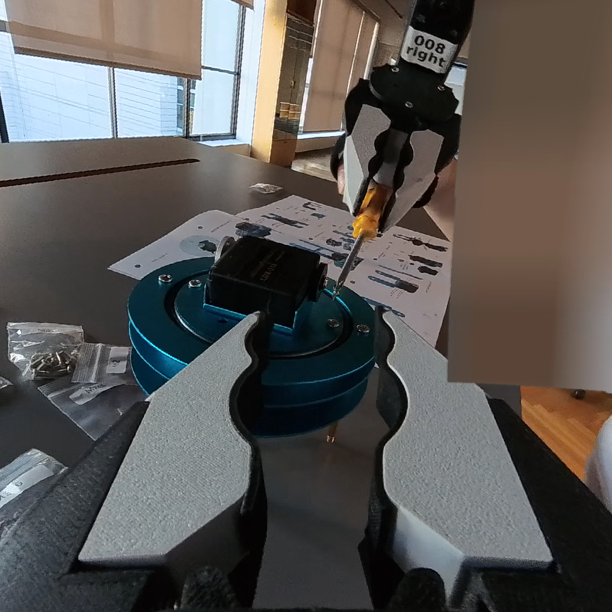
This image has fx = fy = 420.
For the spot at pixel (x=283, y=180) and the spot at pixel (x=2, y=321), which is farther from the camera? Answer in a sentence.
I'd go with the spot at pixel (x=283, y=180).
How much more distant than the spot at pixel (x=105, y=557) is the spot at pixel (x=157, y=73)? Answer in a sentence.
The spot at pixel (x=157, y=73) is farther by 469.1 cm.
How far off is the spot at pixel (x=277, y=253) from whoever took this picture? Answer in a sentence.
That's 20.3 cm.
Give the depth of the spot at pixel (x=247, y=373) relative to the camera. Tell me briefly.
10.2 cm from the camera.
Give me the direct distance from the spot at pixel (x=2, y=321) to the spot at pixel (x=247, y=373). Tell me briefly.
About 26.0 cm, straight-line.
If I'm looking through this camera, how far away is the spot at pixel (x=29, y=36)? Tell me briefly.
Looks like 349.7 cm.
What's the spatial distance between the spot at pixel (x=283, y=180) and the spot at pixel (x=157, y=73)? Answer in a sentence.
My estimate is 470.9 cm.
